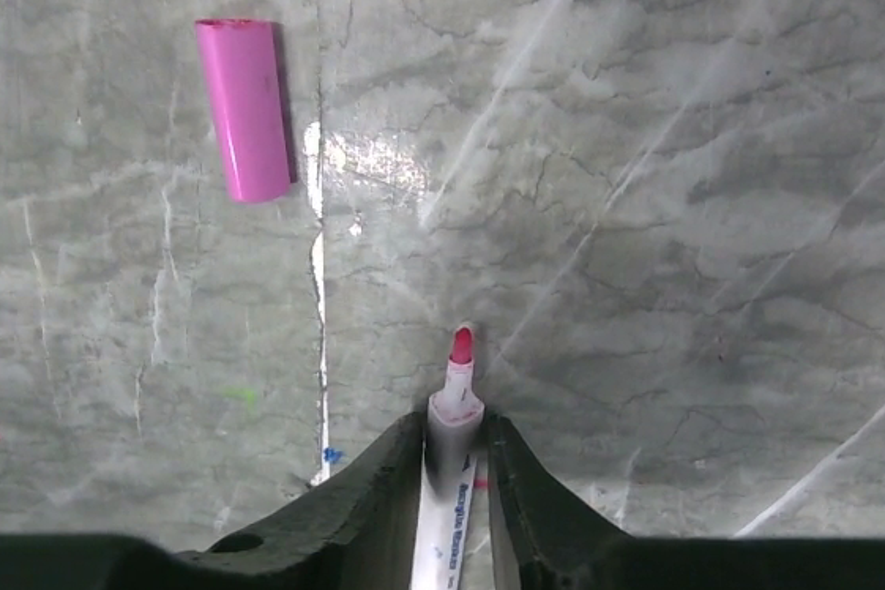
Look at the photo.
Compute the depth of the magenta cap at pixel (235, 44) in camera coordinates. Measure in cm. 10.5
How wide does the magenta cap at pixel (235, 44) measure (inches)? 0.5
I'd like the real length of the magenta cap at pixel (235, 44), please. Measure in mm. 31
